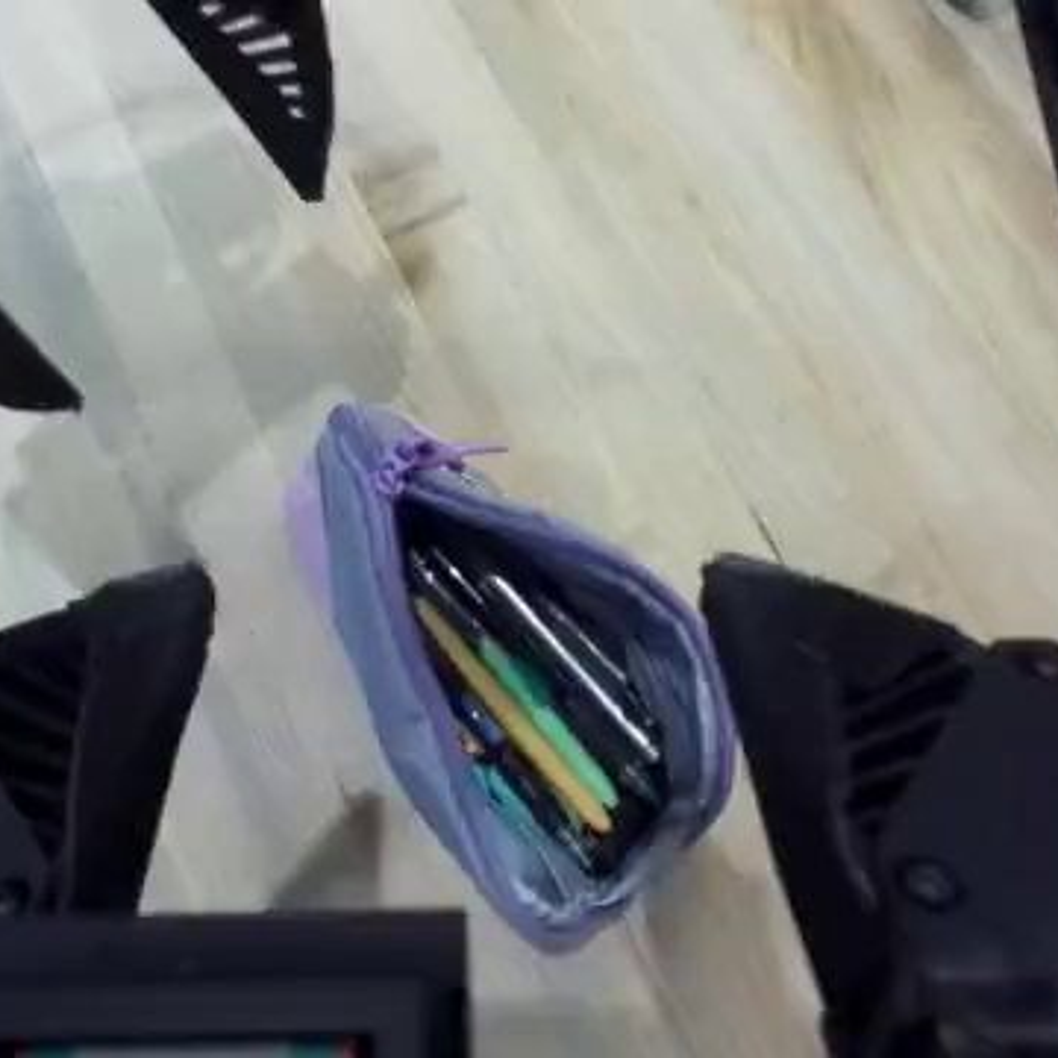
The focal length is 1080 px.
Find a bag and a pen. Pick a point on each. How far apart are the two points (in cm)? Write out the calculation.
Bag: at (389, 471), depth: about 38.0 cm
Pen: at (474, 674), depth: about 41.3 cm
Offset in the image plane: about 8.3 cm
Depth offset = 41.3 - 38.0 = 3.3 cm
Distance = sqrt(offset in the image plane^2 + depth offset^2) = sqrt(8.3^2 + 3.3^2) = 8.9 cm
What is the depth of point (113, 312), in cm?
50.7
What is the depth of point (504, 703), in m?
0.411
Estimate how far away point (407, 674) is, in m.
0.364
